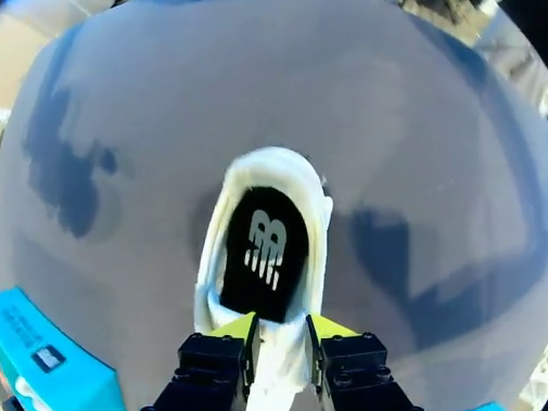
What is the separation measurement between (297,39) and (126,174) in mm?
254

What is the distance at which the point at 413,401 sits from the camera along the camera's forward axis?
19.1 cm

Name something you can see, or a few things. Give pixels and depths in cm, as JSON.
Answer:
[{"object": "tongue", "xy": [280, 368], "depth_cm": 11.5}, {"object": "black insole", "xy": [265, 247], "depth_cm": 17.2}]

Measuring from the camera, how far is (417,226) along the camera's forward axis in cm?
20.6

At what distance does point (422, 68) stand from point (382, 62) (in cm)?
6.1

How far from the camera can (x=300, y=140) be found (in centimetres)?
21.7

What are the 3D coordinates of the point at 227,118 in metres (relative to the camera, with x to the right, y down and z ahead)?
(-0.048, -0.090, 0.222)

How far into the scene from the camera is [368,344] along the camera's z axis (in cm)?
7.5

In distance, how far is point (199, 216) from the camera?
21.9 centimetres

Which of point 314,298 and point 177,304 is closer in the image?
point 314,298

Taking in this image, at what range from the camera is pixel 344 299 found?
20.7 cm

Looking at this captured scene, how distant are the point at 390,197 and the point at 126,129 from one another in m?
0.310

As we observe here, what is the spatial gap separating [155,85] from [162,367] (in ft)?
1.162

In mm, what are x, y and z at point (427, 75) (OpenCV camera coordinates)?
(192, -175, 212)

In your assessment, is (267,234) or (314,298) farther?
(267,234)

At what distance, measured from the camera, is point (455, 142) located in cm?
20.7

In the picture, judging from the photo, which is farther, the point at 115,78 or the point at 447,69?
the point at 115,78

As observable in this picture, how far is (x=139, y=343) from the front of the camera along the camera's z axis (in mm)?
216
